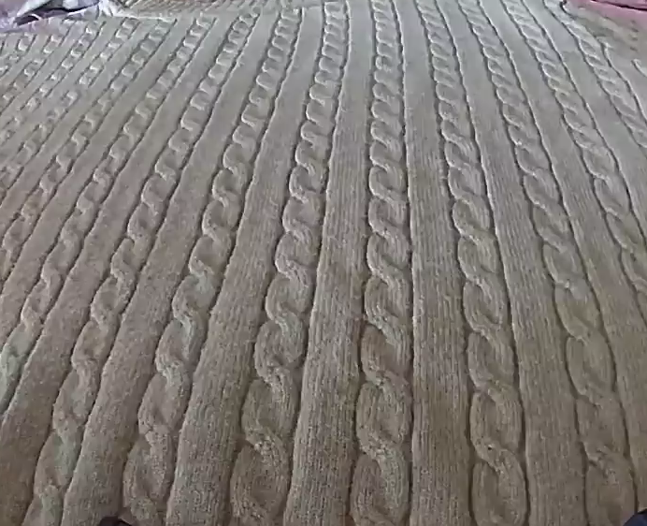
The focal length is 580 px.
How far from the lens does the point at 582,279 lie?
5.89 inches

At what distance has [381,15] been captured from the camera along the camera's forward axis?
0.32m

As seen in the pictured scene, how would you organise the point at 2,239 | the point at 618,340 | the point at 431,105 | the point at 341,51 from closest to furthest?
the point at 618,340, the point at 2,239, the point at 431,105, the point at 341,51

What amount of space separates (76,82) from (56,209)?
13.5 centimetres

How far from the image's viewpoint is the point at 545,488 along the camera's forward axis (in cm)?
10.6

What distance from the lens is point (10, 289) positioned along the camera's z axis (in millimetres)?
166

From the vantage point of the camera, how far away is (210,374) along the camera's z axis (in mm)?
134

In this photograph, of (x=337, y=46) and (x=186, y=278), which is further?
(x=337, y=46)

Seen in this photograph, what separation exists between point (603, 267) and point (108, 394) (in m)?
0.14

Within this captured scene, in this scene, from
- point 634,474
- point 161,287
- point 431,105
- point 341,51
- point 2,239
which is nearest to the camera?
point 634,474

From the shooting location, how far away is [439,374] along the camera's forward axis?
130 mm

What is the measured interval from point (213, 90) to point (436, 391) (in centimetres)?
18.7

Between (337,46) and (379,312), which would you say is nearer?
(379,312)

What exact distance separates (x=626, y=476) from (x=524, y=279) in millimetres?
62

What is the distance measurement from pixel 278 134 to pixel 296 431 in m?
0.13

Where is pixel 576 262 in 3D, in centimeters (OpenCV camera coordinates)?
(7.2, -0.2, 15.4)

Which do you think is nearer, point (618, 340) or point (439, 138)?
point (618, 340)

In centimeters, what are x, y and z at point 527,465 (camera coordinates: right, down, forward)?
(4.3, 4.2, 11.0)

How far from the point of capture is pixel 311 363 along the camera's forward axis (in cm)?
13.5

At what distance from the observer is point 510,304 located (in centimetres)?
14.5

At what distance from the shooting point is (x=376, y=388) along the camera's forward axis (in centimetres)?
12.8

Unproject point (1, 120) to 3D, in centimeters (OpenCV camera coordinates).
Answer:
(-17.4, -8.3, 27.1)

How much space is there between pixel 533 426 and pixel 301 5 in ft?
1.02
